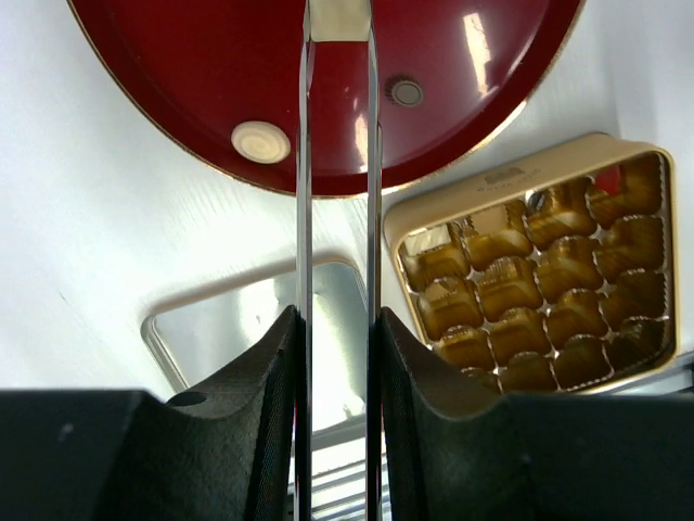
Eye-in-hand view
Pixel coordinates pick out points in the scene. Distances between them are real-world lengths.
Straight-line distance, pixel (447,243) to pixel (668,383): 288mm.
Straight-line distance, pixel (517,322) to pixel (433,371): 269mm.
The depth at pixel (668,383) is 405mm.
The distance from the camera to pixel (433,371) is 89mm.
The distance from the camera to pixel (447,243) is 307mm.
